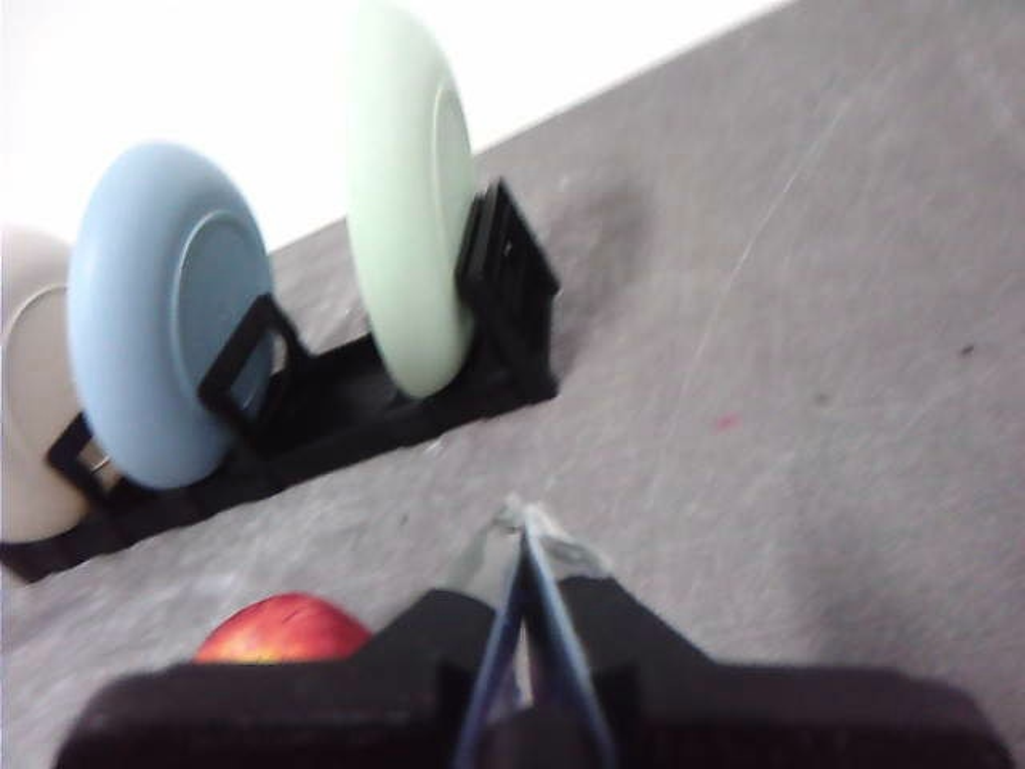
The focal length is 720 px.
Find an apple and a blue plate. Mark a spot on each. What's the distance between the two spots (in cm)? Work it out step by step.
Apple: pixel (290, 625), depth ≈ 23.4 cm
Blue plate: pixel (168, 260), depth ≈ 35.6 cm
Offset across the image ≈ 17.0 cm
Depth offset = 35.6 - 23.4 = 12.2 cm
Distance = √(offset across the image² + depth offset²) = √(17.0² + 12.2²) = 20.9 cm
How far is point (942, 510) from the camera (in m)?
0.23
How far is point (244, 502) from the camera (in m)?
0.43
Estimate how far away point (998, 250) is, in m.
0.30
